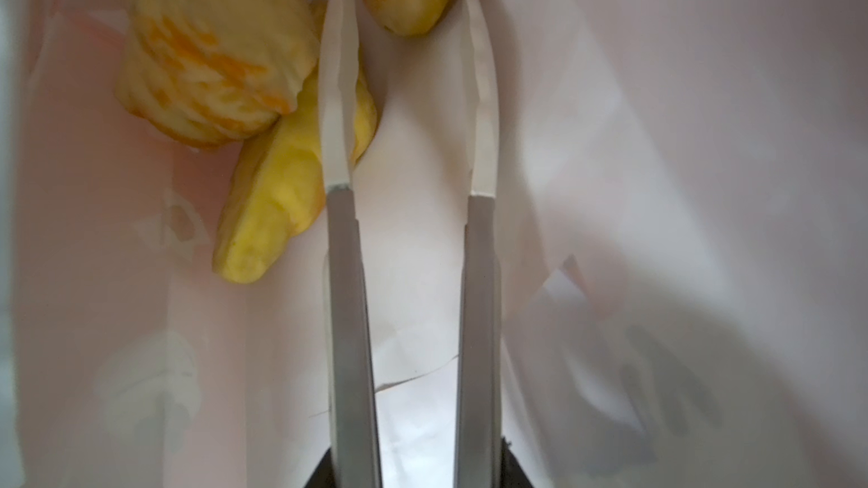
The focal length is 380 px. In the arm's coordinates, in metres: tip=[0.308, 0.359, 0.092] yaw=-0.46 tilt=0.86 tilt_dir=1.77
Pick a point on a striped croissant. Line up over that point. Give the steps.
Striped croissant: pixel (208, 36)
Spot straight below the gripper: (414, 464)
Error right in the image ≈ -0.068 m
Error up in the image ≈ 0.125 m
Image right, in the arm's axes = (cos(yaw), sin(yaw)) = (cos(-0.46), sin(-0.46)) = (0.896, -0.444)
Image up, in the arm's axes = (-sin(yaw), cos(yaw)) = (0.444, 0.896)
Move = error right × image right + error up × image up = -0.068 × (0.896, -0.444) + 0.125 × (0.444, 0.896) = (-0.005, 0.142) m
Goal = tip + move = (0.308, 0.359) + (-0.005, 0.142) = (0.303, 0.501) m
Length of the move = √((-0.005)² + 0.142²) = 0.142 m
Already lined up (within 0.02 m)? 0.142 ≥ 0.02, so no
